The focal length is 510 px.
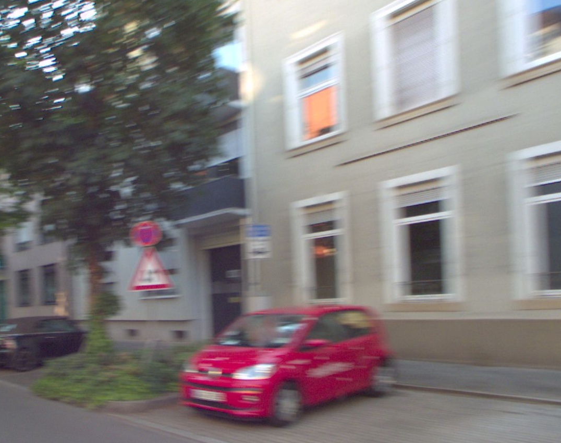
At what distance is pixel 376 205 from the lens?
12.4 meters

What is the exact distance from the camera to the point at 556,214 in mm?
20217

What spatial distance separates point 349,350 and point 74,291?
1663cm

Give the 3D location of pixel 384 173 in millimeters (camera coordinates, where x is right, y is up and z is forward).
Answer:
(2038, 962, 12334)

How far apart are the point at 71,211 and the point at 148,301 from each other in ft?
32.4

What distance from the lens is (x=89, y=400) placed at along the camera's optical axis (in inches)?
293

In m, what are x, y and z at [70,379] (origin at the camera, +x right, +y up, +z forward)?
(-3.63, -2.68, 8.00)

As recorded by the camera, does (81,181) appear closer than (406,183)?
Yes

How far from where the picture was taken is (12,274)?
25581 mm

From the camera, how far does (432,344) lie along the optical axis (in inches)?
442

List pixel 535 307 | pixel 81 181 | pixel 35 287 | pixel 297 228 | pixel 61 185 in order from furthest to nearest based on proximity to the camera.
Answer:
pixel 35 287 > pixel 297 228 > pixel 535 307 > pixel 61 185 > pixel 81 181

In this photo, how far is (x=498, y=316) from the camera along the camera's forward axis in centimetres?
1064

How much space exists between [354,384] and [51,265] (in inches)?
764

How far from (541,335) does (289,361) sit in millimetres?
5527

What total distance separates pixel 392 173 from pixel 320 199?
180 centimetres

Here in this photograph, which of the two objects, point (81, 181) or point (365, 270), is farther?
point (365, 270)

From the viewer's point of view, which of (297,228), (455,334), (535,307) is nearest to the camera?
(535,307)

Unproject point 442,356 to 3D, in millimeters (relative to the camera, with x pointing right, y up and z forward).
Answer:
(3063, -2710, 11097)

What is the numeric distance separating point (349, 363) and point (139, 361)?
11.2ft

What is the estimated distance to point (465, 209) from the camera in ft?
36.8

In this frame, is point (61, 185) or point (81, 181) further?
point (61, 185)

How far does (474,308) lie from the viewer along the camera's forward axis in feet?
35.8

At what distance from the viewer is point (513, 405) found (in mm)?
7606
